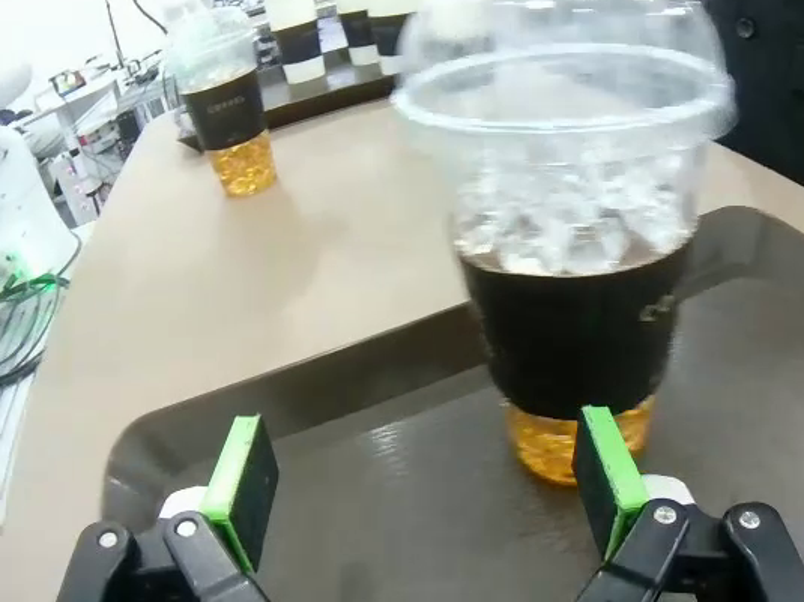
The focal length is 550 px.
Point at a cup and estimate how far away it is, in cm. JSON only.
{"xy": [565, 114], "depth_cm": 11.4}
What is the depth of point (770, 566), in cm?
7.0
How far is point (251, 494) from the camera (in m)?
0.10
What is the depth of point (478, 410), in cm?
24.2
